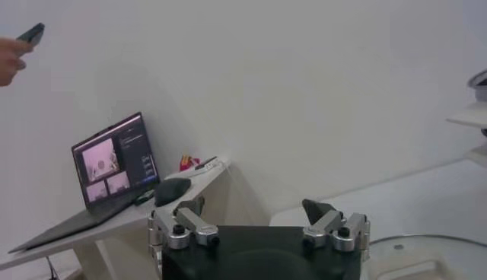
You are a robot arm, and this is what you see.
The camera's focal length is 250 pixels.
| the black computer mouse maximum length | 8.3 centimetres |
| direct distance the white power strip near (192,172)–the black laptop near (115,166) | 34.3 centimetres |
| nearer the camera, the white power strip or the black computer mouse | The black computer mouse |
